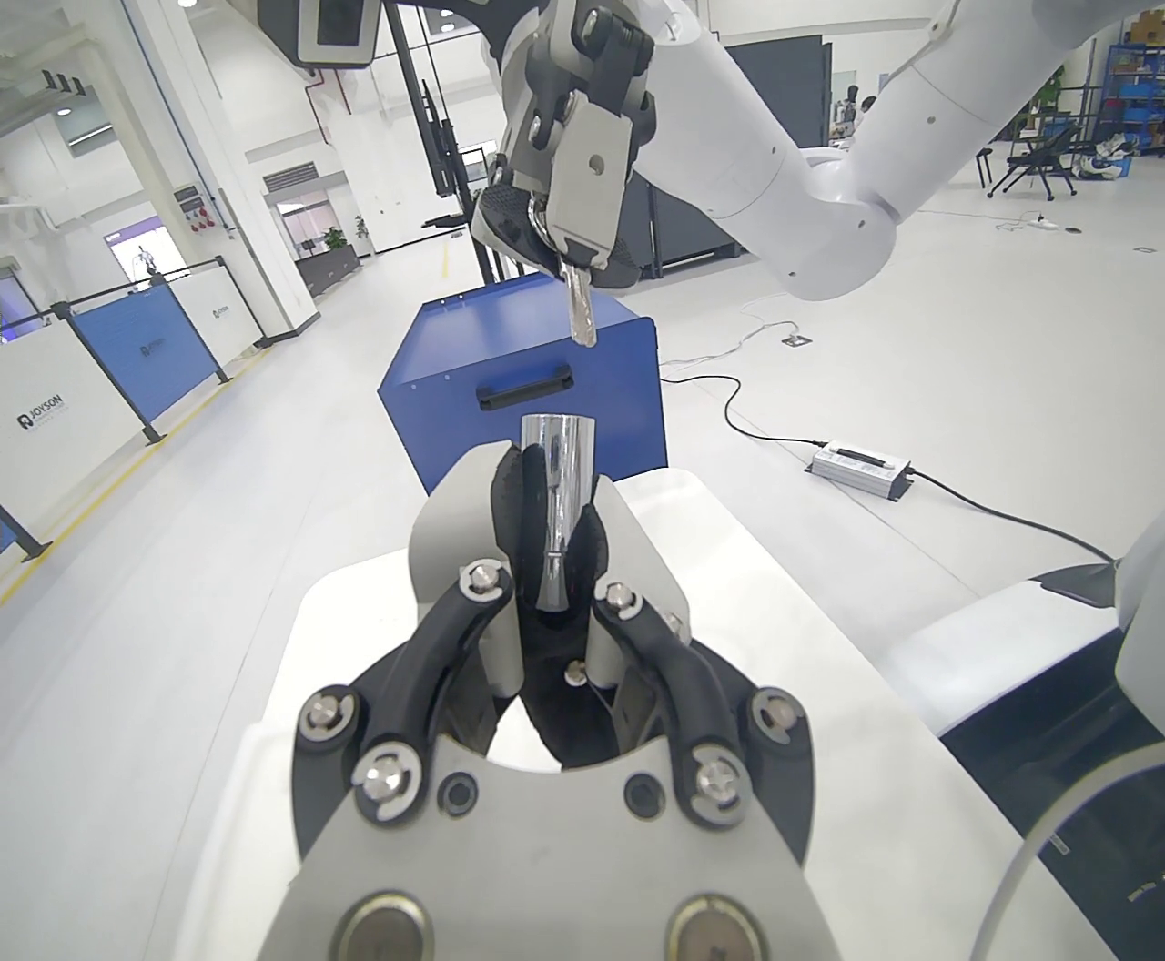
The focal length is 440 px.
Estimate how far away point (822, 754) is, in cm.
32.8
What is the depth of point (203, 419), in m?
3.744
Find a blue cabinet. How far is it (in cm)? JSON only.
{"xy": [528, 383], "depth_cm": 63.4}
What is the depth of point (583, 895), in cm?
5.0
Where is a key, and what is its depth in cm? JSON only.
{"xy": [580, 304], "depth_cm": 13.3}
